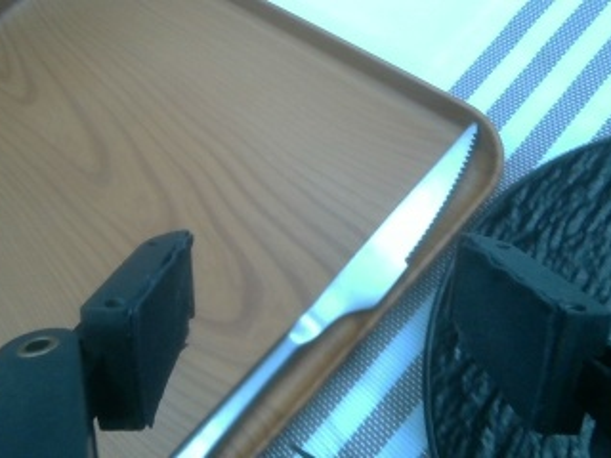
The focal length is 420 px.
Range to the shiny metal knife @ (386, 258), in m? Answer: It's about 0.18m away.
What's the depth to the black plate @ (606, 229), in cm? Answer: It's about 16cm away.
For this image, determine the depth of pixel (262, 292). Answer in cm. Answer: Its depth is about 19cm.
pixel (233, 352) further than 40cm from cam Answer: no
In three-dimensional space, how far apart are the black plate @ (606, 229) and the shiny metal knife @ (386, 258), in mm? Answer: I get 83mm.
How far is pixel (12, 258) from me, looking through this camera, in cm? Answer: Pixel (12, 258) sits about 22cm away.
